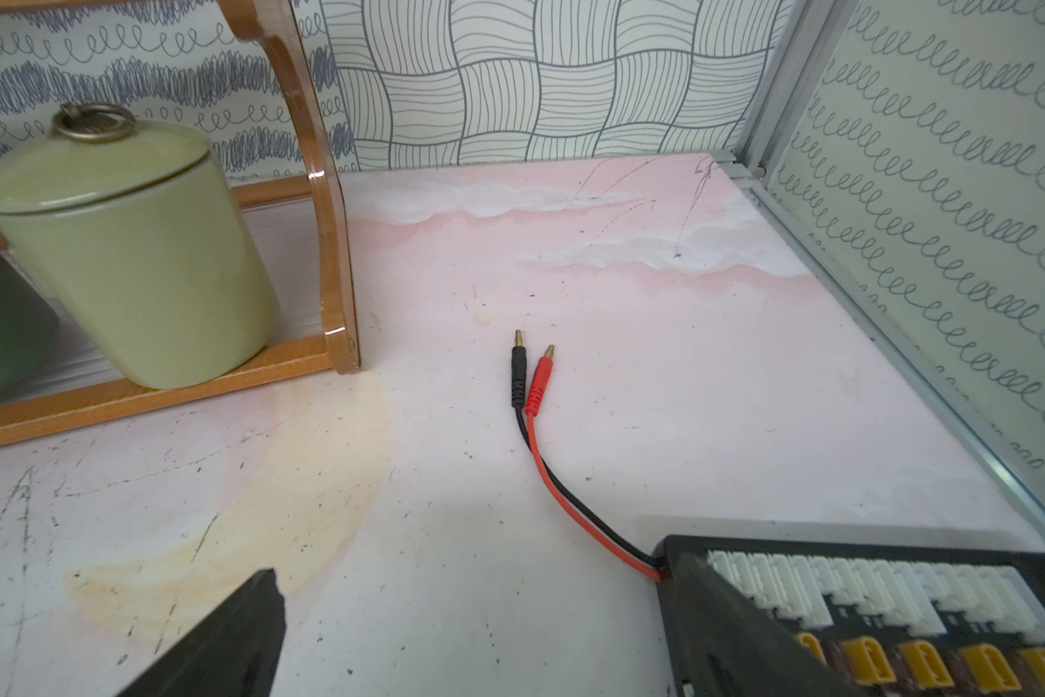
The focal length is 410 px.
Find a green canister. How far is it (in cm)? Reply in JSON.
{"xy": [111, 205], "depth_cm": 13.9}
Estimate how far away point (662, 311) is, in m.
0.25
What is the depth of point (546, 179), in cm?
35.4
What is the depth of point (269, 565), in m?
0.17
